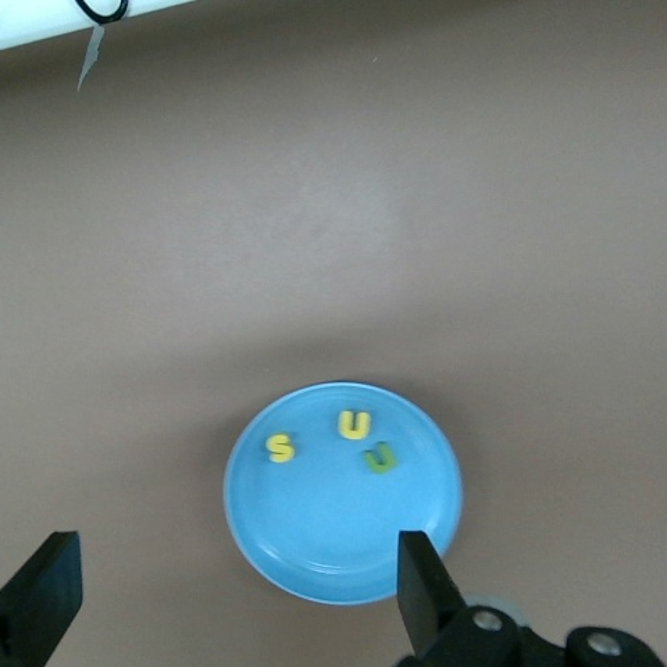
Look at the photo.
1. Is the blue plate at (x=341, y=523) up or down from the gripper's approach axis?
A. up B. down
B. down
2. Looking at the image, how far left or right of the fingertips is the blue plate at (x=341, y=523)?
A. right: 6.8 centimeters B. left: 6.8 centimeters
A. right: 6.8 centimeters
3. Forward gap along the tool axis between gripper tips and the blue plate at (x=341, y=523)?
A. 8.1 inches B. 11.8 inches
B. 11.8 inches
